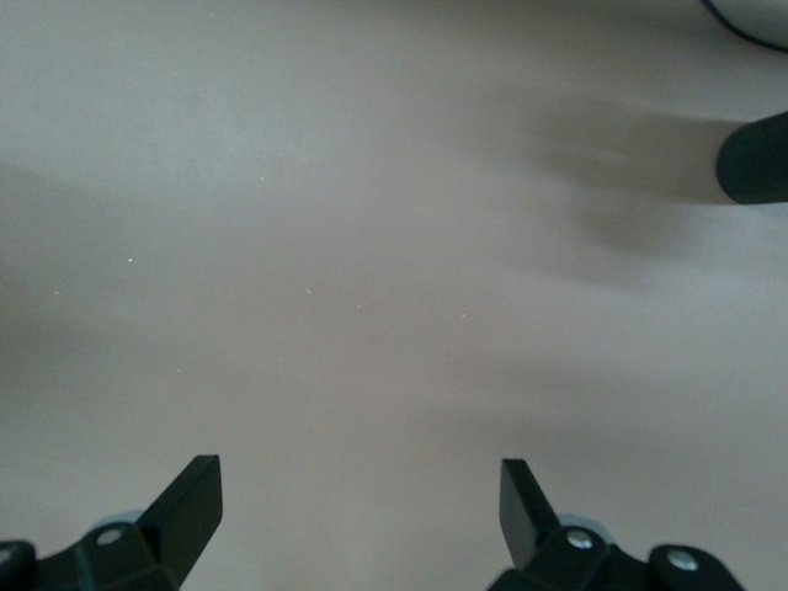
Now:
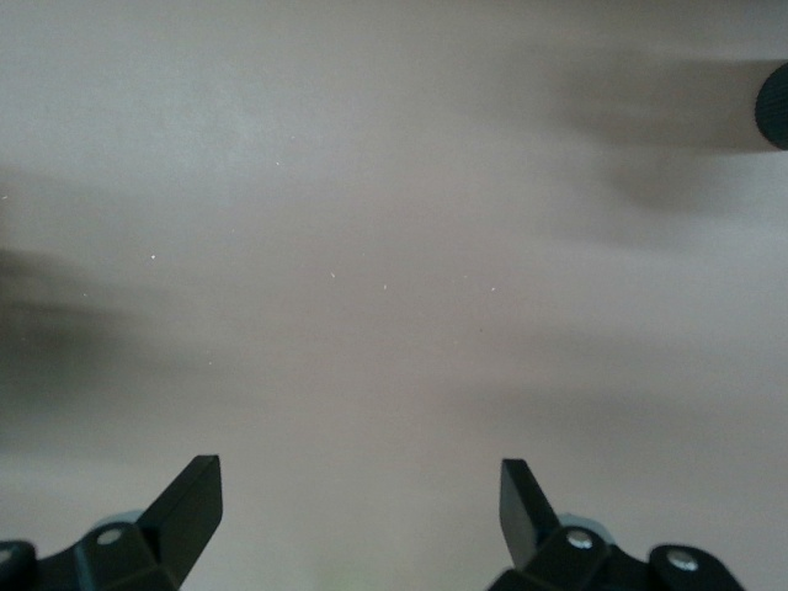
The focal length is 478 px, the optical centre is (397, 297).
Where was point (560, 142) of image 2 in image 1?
[535, 180]
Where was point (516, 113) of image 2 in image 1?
[495, 150]
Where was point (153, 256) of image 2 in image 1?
[129, 260]
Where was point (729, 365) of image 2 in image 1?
[684, 404]
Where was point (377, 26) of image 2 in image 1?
[368, 57]
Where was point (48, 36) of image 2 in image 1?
[45, 37]
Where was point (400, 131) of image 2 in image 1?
[384, 157]
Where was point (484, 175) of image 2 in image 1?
[461, 205]
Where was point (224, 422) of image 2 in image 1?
[187, 431]
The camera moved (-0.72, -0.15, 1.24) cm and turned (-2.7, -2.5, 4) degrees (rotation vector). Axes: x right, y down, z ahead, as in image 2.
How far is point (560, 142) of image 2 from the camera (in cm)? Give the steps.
Same point in image 1: (535, 180)
Lens distortion: small
Corrected for the turn = (535, 180) rotated by (2.7, 2.5, -4) degrees = (550, 144)
Parallax in x = 550 - 560 = -10 px
Pixels from centre = 550 - 397 = 153 px
Depth = (focal length · move right - pixels from centre · move ahead) / parallax = (478 · (-0.72) - 153 · 1.24) / (-10) = (-344.16 - 189.72) / (-10) = -533.88 / (-10) = 53.4 cm
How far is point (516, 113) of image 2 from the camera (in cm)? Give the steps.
Same point in image 1: (495, 150)
Lens distortion: small
Corrected for the turn = (495, 150) rotated by (2.7, 2.5, -4) degrees = (507, 116)
Parallax in x = 507 - 516 = -9 px, too small to triangulate
Depth ≈ 53.4 cm
